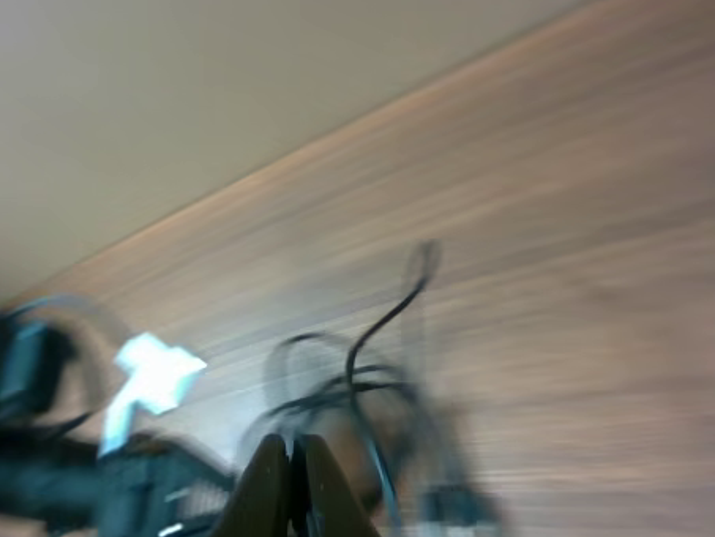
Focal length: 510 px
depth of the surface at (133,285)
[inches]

about 25.8 in

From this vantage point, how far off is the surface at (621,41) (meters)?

about 0.431 m

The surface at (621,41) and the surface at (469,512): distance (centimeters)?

about 37.4 cm

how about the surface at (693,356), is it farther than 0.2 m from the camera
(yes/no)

yes

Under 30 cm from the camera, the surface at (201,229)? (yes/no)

no

